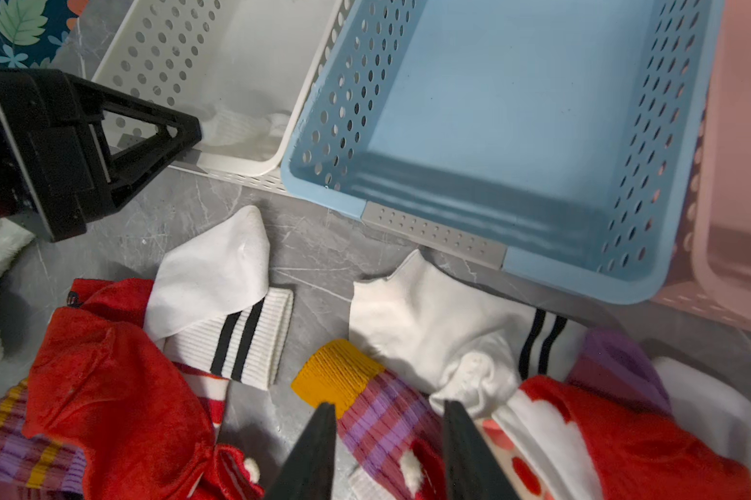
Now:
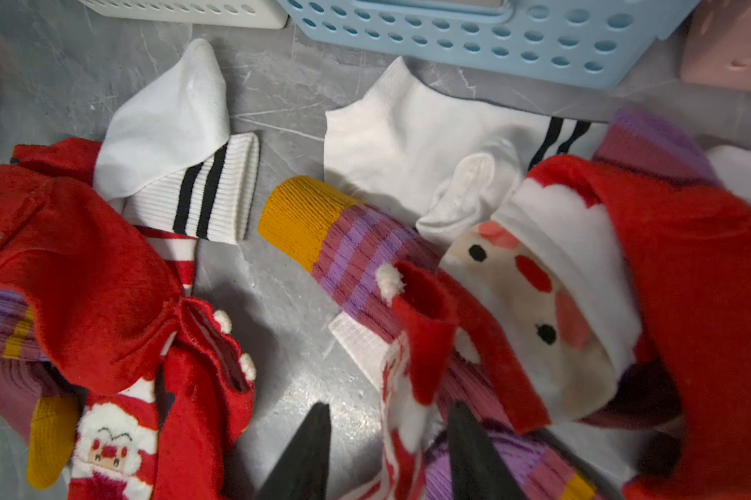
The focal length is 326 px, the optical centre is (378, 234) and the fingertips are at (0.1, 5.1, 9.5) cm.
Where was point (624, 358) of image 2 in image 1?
out of view
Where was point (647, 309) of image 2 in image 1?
out of view
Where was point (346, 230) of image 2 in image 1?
[371, 401]
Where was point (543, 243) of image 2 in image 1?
[534, 450]
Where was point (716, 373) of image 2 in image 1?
out of view
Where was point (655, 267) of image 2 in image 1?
[617, 482]
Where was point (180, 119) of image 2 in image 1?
[226, 268]
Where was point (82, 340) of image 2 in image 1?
[120, 484]
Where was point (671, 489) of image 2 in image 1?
out of view
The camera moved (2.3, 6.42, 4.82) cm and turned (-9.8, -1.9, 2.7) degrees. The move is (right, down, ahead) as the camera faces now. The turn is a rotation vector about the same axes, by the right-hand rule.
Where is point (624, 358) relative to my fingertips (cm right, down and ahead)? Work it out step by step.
Match in image 1: out of view, so can't triangulate
Estimated depth ≈ 11.5 cm
Right of the camera ≈ 8.7 cm
Down from the camera ≈ 4.1 cm
From the fingertips = (right, down, depth) − fingertips = (8.7, 4.1, 11.5) − (0.1, 5.1, 9.5) = (8.6, -1.0, 2.0) cm
Between the fingers? no
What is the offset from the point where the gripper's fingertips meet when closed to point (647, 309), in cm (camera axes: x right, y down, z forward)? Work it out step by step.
Match in image 1: out of view, so can't triangulate
Estimated depth ≈ 11.2 cm
Right of the camera ≈ 9.2 cm
Down from the camera ≈ 2.4 cm
From the fingertips = (right, down, depth) − fingertips = (9.2, 2.4, 11.2) − (0.1, 5.1, 9.5) = (9.1, -2.7, 1.7) cm
Between the fingers? no
